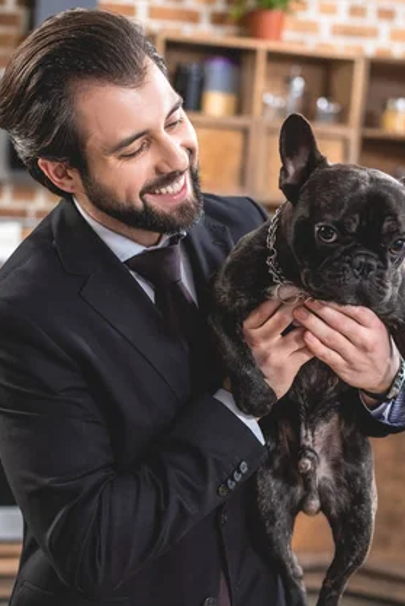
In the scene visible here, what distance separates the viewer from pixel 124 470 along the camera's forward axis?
1.79 meters

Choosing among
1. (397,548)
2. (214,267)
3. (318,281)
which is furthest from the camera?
(397,548)

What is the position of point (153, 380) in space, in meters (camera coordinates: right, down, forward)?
(-0.08, 0.12, 1.81)

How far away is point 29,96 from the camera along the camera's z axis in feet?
5.86

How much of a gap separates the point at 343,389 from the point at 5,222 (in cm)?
318

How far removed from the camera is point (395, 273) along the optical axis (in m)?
1.71

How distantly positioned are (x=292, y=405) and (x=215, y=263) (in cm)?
30

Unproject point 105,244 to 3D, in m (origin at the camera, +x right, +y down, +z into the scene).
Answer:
(-0.16, -0.10, 1.86)

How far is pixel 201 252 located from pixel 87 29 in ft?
1.49

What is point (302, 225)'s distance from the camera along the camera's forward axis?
68.0 inches

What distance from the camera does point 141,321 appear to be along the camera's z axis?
71.6 inches

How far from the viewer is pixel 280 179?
1.79 meters

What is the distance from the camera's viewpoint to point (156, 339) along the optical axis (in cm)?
182

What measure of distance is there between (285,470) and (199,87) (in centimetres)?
329

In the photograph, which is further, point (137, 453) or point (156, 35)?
point (156, 35)

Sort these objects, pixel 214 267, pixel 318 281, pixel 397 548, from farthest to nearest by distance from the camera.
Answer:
pixel 397 548 > pixel 214 267 > pixel 318 281

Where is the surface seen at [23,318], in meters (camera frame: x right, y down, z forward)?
(-0.27, 0.02, 1.73)

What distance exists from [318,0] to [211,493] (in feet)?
13.1

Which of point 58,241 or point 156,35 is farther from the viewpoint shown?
point 156,35

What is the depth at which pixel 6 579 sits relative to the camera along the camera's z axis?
4.49m

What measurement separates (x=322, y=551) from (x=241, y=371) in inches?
128

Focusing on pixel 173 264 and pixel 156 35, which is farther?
pixel 156 35

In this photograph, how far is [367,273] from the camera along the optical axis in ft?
5.43
